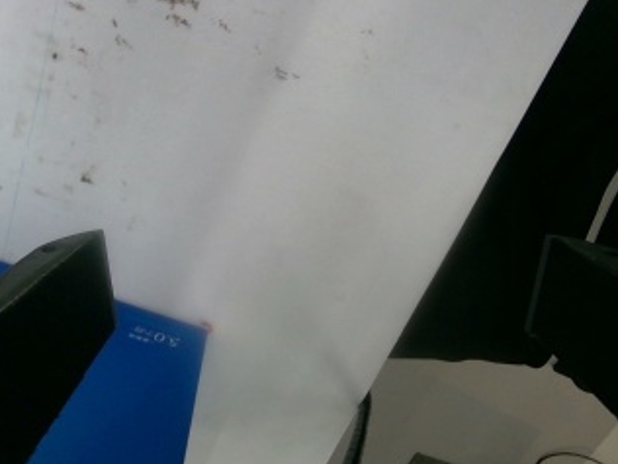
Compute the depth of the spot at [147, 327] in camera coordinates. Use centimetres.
Its depth is about 28.4 centimetres.
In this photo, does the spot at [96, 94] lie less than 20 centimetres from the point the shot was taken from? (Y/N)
N
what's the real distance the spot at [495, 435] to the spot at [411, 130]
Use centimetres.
I get 130.6 centimetres.
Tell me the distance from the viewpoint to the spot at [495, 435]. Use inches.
Depth: 51.1 inches.
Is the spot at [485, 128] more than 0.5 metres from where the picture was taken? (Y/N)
N
